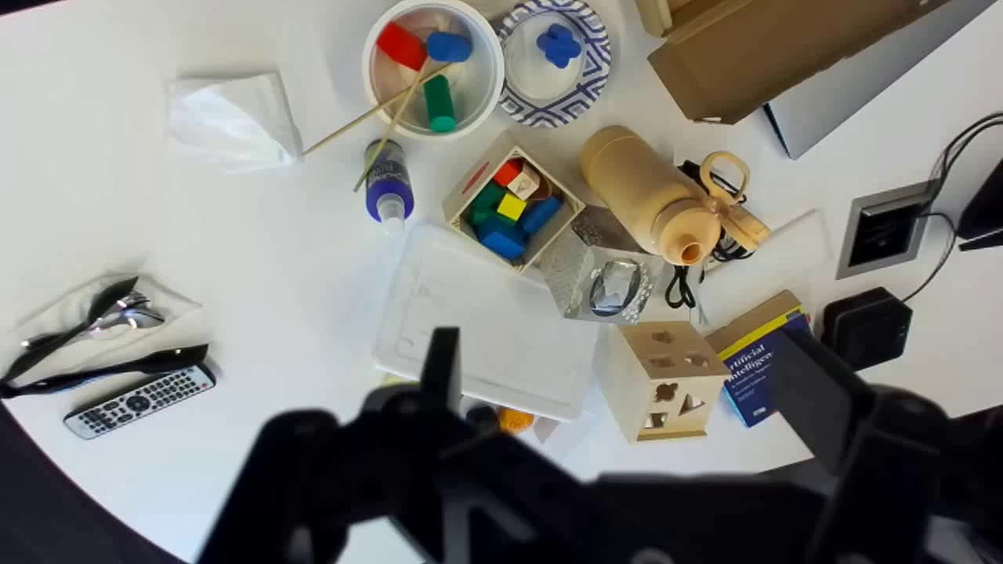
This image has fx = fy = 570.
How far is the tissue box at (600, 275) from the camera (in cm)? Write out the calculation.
True span: about 15.3 cm
Opposite edges: (557, 237), (641, 311)
Span in the image = sqrt((641 - 557)^2 + (311 - 237)^2) = 112 px
Depth = focal length * true span / span in the image = 570 * 15.3 / 112 = 77.9 cm
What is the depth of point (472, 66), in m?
0.677
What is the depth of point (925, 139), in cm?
89.7
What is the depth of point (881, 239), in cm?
99.5
